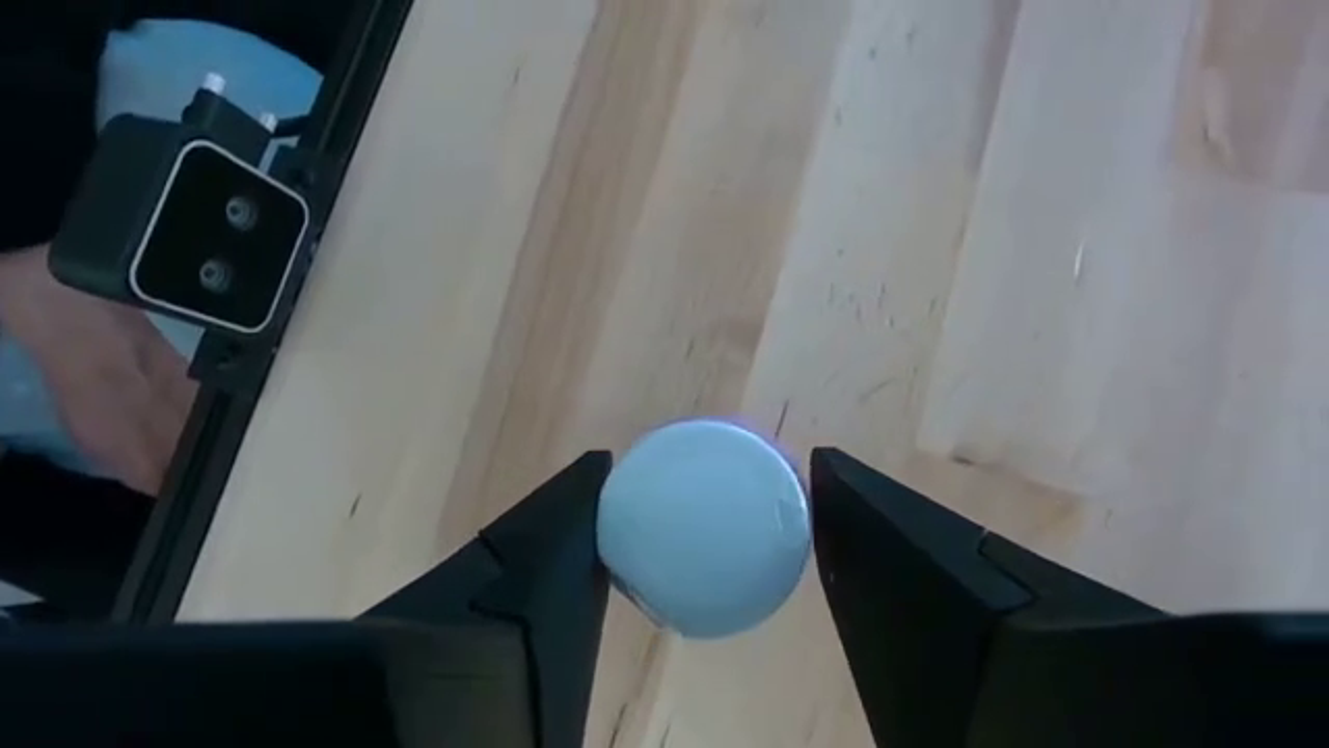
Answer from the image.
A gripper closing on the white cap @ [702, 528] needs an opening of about 2.7 cm.
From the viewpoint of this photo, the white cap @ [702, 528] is 8.7 cm away.
